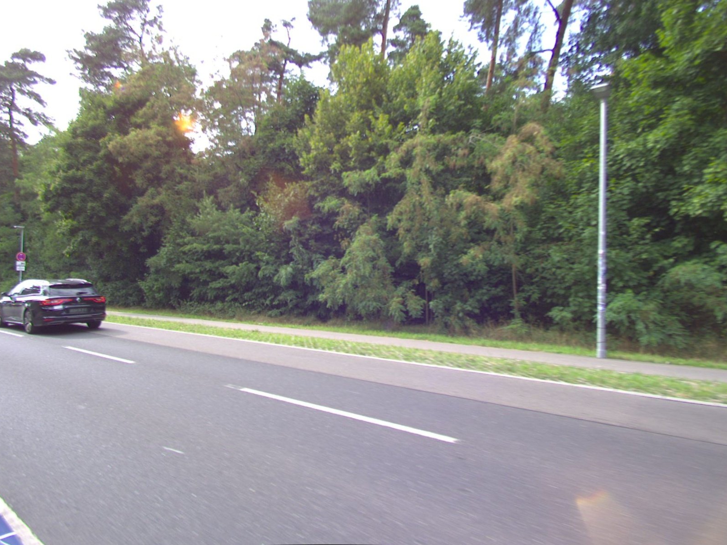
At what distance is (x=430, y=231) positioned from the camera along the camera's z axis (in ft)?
54.0

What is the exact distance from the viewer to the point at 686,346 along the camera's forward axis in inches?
413

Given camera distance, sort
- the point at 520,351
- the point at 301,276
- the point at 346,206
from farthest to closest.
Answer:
the point at 301,276 > the point at 346,206 > the point at 520,351

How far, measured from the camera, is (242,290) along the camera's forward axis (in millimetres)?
20490

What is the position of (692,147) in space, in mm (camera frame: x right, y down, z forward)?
(9173, -3397, 13469)

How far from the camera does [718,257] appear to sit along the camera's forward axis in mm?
12063

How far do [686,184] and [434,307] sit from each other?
7.29 m

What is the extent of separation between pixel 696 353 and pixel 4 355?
1448 centimetres

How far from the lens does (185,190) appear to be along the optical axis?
22.4 metres

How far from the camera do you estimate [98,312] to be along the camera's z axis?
10.6 m

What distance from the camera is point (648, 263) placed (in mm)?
12905

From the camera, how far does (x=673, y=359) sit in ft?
33.7

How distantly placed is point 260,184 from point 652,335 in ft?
61.4

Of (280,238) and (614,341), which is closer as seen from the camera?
(614,341)

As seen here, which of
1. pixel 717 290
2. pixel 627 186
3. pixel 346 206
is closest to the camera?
pixel 717 290

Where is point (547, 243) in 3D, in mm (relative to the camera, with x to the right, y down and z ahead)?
(5641, -883, 14460)

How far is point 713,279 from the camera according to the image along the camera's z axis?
968cm

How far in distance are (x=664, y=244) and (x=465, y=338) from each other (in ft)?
19.4

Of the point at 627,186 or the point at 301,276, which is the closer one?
the point at 627,186

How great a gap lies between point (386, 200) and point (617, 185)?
8699mm

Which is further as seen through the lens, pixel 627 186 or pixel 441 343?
pixel 627 186

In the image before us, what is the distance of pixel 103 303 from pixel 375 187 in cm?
1125

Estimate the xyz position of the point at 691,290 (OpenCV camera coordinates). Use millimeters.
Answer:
(7797, 414, 11471)
